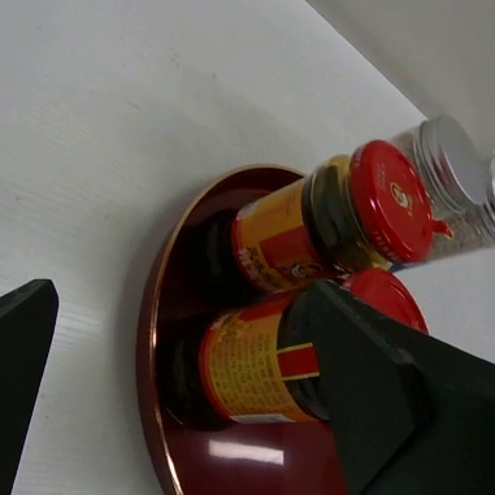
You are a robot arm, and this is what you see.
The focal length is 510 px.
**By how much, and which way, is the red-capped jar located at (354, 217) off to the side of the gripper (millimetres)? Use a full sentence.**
The lateral offset of the red-capped jar located at (354, 217) from the gripper fingertips is 80 millimetres right.

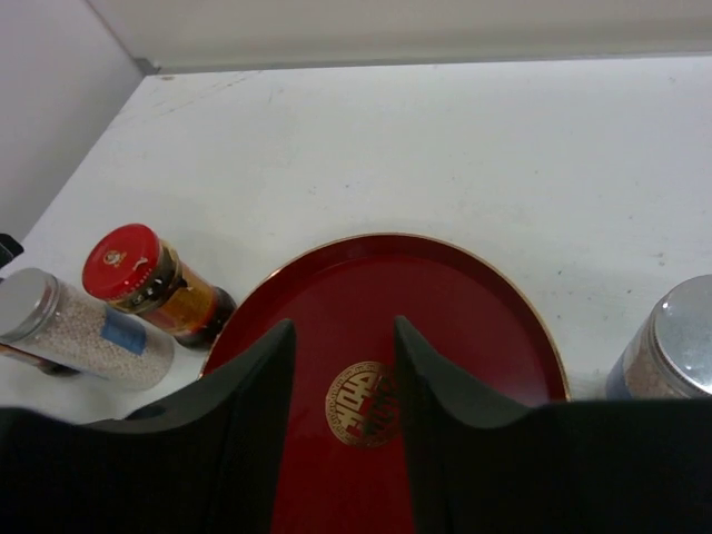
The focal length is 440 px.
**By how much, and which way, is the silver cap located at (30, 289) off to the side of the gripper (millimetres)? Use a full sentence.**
The lateral offset of the silver cap located at (30, 289) from the gripper fingertips is 240 millimetres left.

